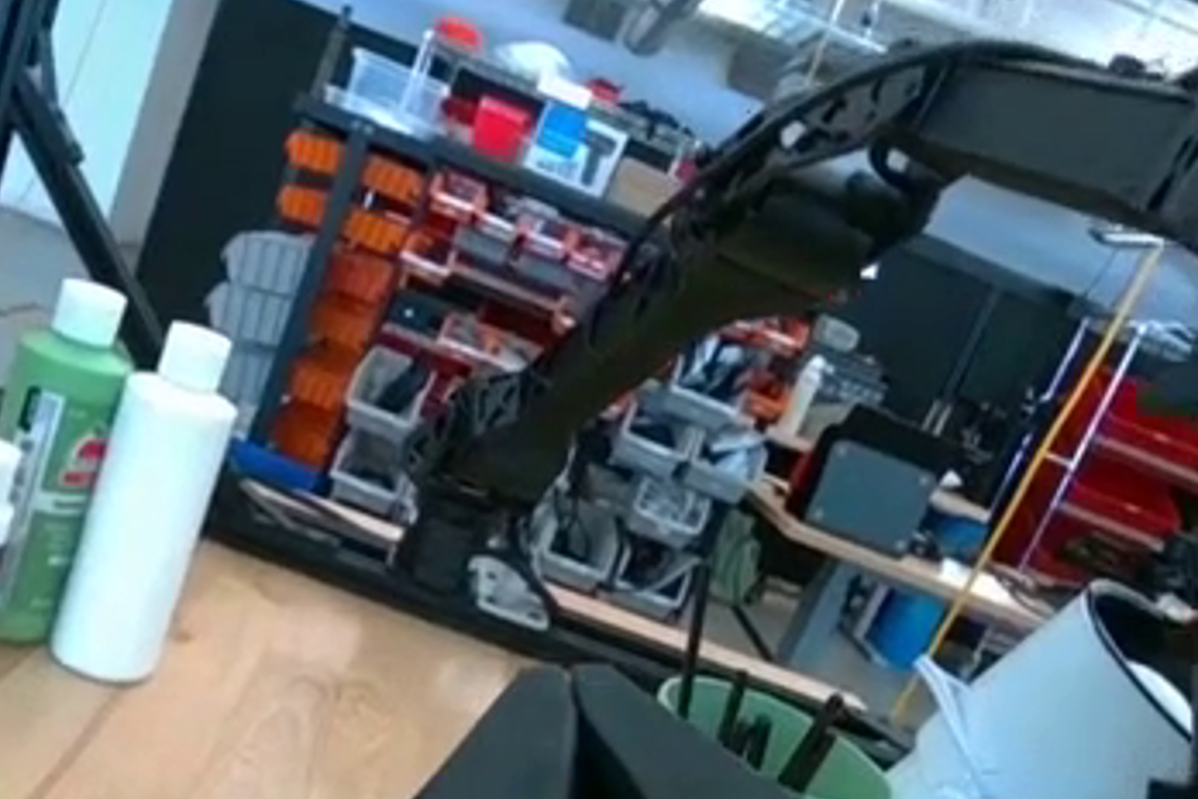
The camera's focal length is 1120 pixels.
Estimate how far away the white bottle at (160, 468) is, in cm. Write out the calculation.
Real span ≈ 16.2 cm
Opposite edges: (99, 676), (201, 329)
Apparent span = √((201 − 99)² + (676 − 329)²) = 362 px
Depth = focal length × real span / apparent span = 1120 × 16.2 / 362 = 50.1 cm
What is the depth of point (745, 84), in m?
4.525
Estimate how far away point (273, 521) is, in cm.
73.0
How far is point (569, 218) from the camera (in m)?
2.243
